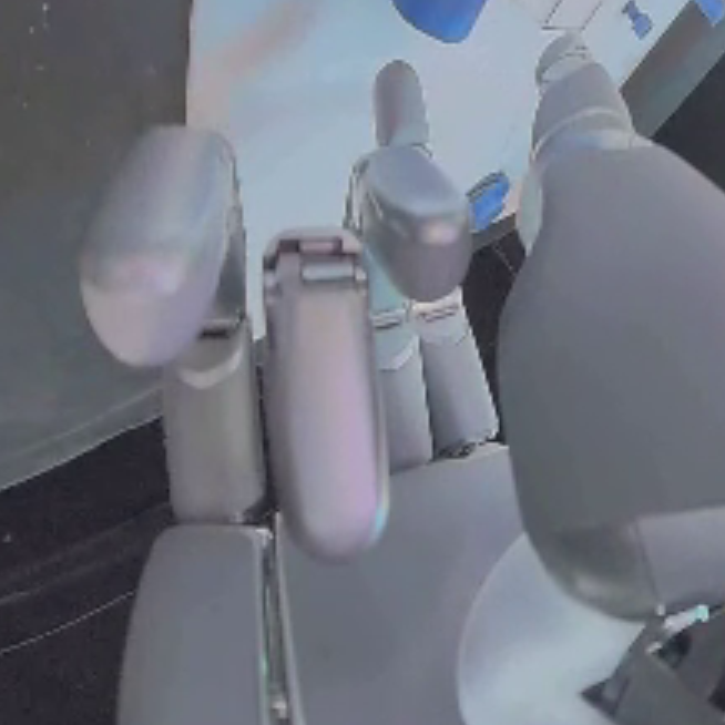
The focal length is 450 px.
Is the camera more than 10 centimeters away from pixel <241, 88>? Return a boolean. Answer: True
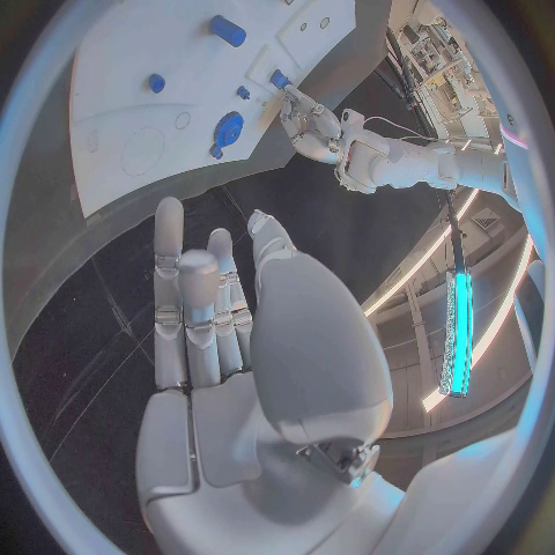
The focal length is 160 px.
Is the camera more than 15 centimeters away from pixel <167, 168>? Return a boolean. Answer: True
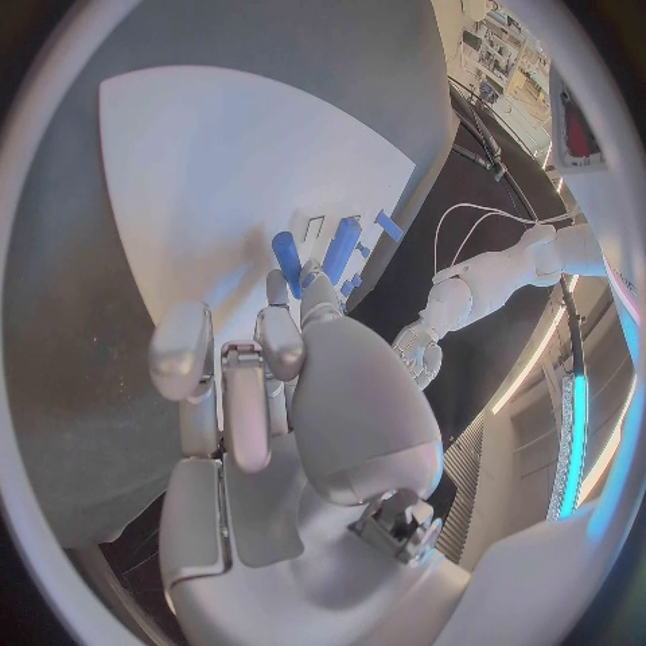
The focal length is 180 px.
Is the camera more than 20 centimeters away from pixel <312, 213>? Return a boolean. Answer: False
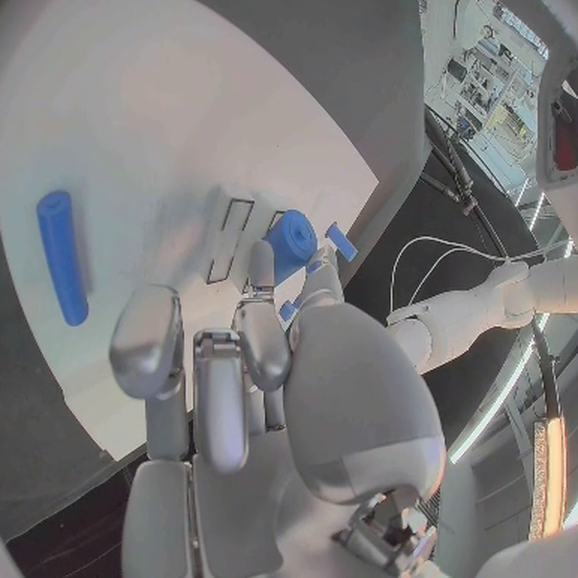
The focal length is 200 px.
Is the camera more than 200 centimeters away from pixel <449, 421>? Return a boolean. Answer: False
